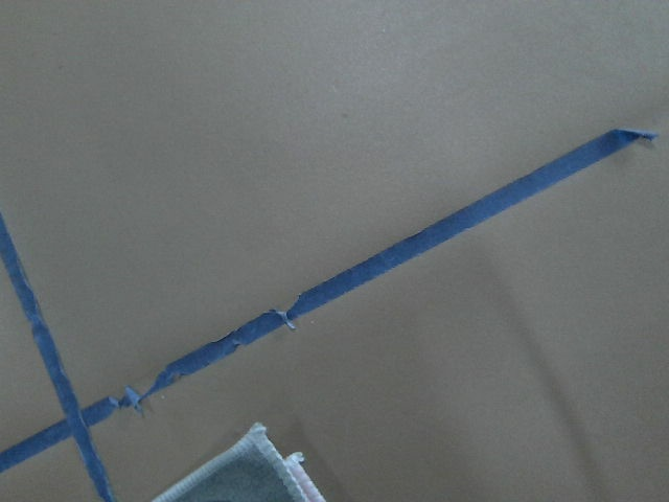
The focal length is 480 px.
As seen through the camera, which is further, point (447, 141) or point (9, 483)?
point (9, 483)

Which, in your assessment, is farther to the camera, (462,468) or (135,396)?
(135,396)

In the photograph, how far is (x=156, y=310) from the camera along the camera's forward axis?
0.847ft

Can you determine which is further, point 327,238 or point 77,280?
point 77,280

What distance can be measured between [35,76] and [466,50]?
0.25m

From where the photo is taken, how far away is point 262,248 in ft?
0.82

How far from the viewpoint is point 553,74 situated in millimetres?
233

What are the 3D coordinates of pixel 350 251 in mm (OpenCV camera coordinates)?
(7, 1, 243)

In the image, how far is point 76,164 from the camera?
10.79 inches

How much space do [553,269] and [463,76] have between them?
0.10m

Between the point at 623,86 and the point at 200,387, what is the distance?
10.03 inches

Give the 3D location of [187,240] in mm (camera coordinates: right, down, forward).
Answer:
(-79, -5, 259)

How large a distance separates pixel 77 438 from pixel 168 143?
16.7 centimetres

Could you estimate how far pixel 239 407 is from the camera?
0.25m

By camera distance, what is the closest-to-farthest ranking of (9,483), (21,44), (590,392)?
(590,392), (9,483), (21,44)

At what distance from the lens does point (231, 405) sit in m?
0.25

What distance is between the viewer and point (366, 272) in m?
0.24

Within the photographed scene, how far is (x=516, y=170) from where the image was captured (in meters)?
0.23

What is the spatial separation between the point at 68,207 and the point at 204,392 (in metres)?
0.13

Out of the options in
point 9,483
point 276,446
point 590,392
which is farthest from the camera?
point 9,483

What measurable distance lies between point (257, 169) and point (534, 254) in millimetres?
145

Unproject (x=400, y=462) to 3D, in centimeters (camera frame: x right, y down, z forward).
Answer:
(3.1, 10.2, 23.0)

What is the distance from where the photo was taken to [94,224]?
0.882ft
